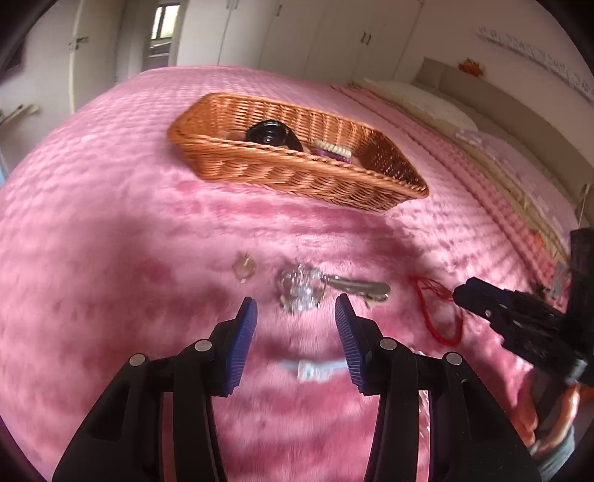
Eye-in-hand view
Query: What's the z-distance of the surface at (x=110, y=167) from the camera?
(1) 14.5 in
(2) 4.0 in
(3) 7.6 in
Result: 3
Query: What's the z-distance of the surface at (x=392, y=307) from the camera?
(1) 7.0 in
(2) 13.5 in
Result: 1
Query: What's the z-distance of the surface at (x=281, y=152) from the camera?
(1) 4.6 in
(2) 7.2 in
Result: 2
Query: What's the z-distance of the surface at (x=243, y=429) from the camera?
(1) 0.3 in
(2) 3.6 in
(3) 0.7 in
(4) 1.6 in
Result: 2
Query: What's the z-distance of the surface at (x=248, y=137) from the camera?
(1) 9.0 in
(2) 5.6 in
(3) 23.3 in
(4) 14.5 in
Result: 1
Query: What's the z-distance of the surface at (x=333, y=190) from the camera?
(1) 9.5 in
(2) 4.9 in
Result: 1
